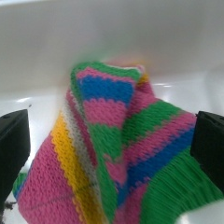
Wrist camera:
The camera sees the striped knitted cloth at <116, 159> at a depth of 11 centimeters.
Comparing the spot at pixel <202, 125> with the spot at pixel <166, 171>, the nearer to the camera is the spot at pixel <202, 125>.
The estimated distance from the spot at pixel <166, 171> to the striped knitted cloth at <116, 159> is 5 centimeters.
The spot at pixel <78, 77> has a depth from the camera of 13 centimeters.
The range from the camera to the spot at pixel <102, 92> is 12 centimeters.
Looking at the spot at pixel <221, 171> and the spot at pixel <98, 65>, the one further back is the spot at pixel <98, 65>.
